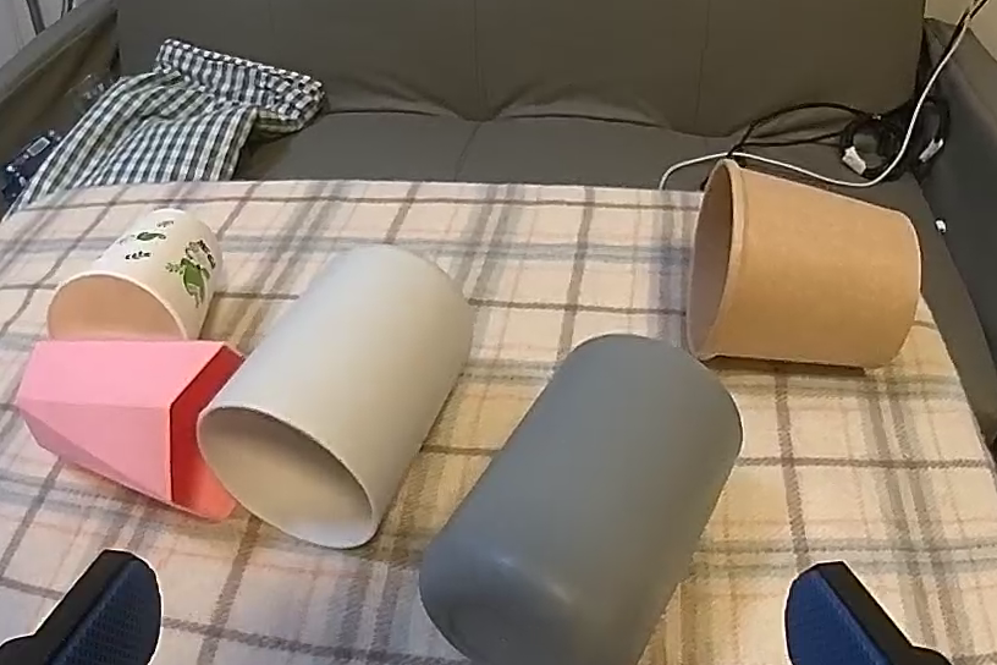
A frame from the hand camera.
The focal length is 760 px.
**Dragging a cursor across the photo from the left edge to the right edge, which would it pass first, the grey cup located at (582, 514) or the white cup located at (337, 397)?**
The white cup.

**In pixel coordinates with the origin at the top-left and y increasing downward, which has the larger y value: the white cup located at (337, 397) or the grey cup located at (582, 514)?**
The grey cup.

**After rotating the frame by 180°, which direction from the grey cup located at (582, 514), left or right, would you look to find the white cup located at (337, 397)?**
Right.

